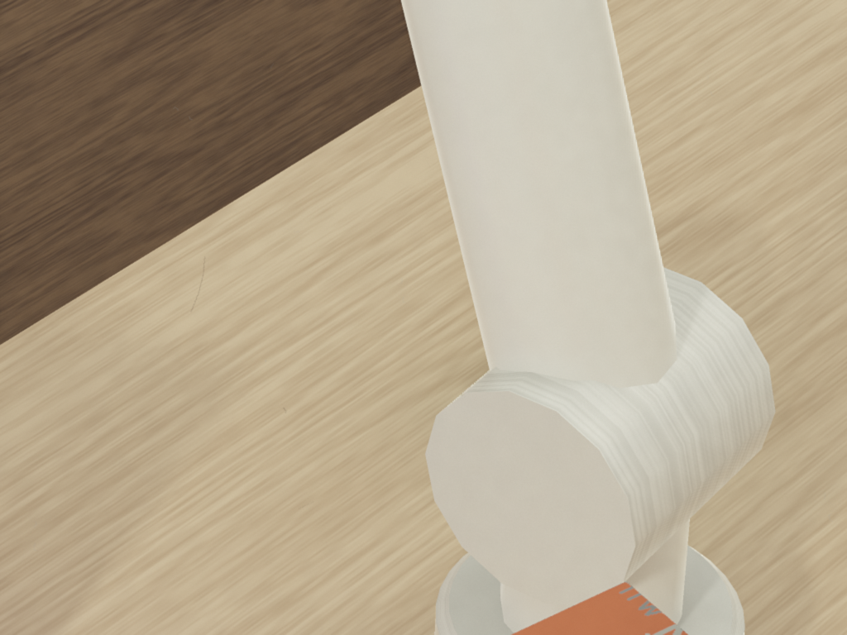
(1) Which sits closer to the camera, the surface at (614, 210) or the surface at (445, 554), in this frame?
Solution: That would be the surface at (614, 210).
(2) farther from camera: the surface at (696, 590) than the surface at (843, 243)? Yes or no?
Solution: no
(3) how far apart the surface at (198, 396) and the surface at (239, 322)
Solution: About 0.05 meters, straight-line.
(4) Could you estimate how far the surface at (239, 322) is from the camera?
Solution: Somewhere near 1.28 meters.
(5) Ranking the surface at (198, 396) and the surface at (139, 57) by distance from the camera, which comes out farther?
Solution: The surface at (139, 57).
